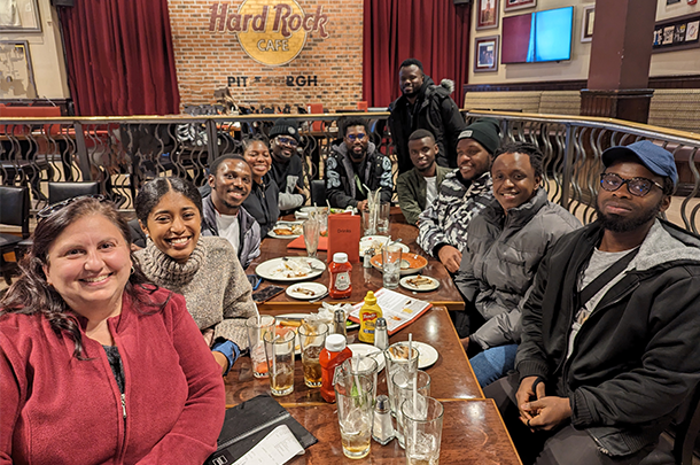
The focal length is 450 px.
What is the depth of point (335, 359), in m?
1.151
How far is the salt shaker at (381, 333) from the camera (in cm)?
134.7
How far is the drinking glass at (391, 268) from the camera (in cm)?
185.8
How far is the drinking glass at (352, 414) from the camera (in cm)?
101.4
